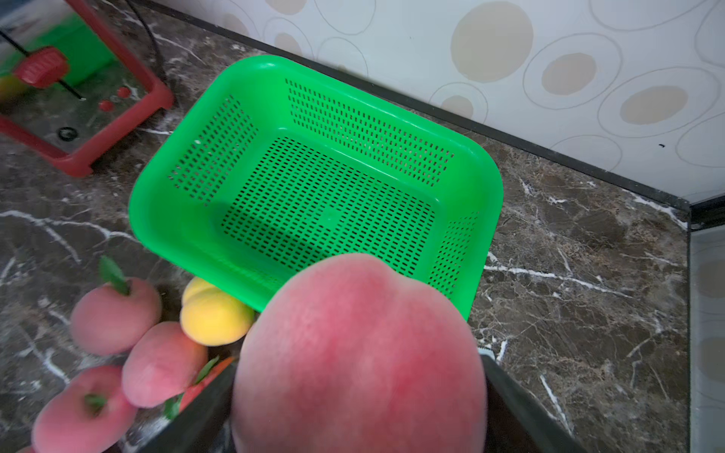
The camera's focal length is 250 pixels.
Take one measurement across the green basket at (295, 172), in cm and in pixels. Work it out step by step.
Real span ≈ 37.2 cm
Edge pixels: (168, 139), (480, 274)
Span in the image = sqrt((480 - 168)^2 + (274 - 139)^2) = 340 px
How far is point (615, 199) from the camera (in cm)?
39.8
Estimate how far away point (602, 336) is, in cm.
33.9
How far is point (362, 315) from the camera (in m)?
0.067
